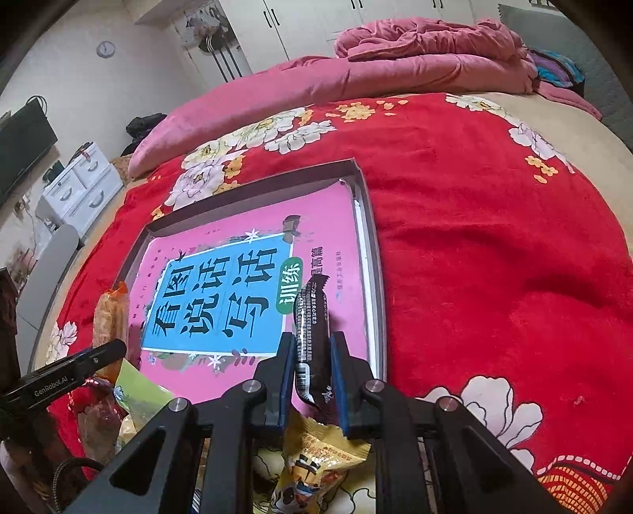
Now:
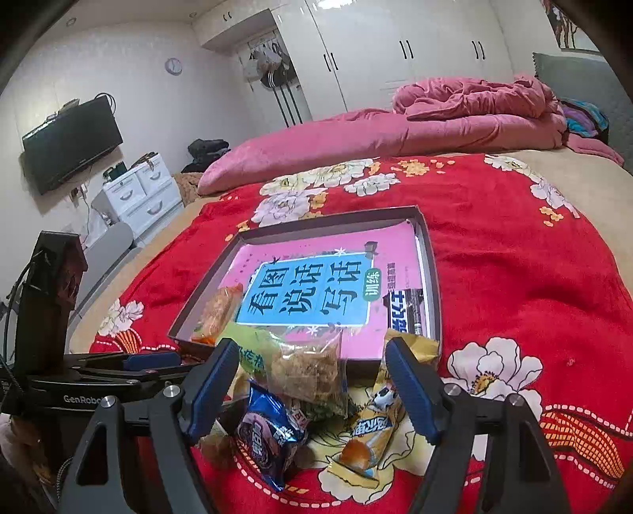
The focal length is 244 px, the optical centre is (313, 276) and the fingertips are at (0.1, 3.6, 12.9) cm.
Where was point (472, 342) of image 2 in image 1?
[441, 388]
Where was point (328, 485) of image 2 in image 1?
out of view
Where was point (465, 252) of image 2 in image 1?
[430, 225]
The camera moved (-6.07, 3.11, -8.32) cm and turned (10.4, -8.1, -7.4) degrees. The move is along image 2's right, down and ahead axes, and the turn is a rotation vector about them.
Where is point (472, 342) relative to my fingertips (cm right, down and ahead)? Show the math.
Same point in image 1: (441, 388)
Lens distortion: noticeable, but triangulation still works here
Corrected for the turn = (441, 388) rotated by (-10.4, 8.1, 7.4) degrees = (486, 484)
Disparity in y = 484 - 342 = 142 px
Pixels from centre = 484 - 276 = 208 px
Depth = (focal length × move down - pixels from centre × move ahead) / disparity = (244 × 3.11 - 208 × (-8.32)) / 142 = (758.84 - (-1730.56)) / 142 = 2489.4 / 142 = 17.5 cm
Right of the camera ≈ 13.9 cm
Down from the camera ≈ 5.8 cm
Offset = (right, down, depth) - fingertips = (13.9, 5.8, 17.5) - (0.1, 3.6, 12.9) = (13.8, 2.2, 4.6) cm
Is that point where the fingertips would close? no
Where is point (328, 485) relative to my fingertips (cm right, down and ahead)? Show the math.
Same point in image 1: out of view, so can't triangulate
Estimated depth ≈ 12.7 cm
Right of the camera ≈ 1.1 cm
Down from the camera ≈ 15.0 cm
Offset = (right, down, depth) - fingertips = (1.1, 15.0, 12.7) - (0.1, 3.6, 12.9) = (1.0, 11.4, -0.2) cm
Is that point where the fingertips would close? no
